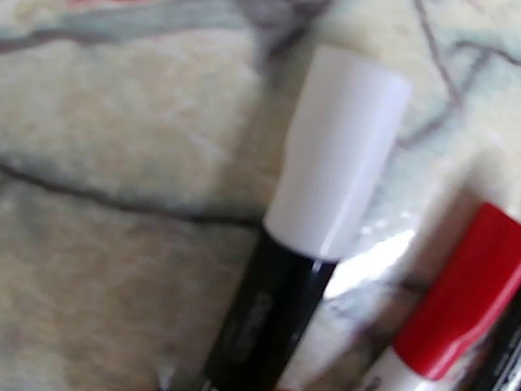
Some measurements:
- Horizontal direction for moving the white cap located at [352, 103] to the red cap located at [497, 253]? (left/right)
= right
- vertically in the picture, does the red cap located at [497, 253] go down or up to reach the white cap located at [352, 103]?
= up
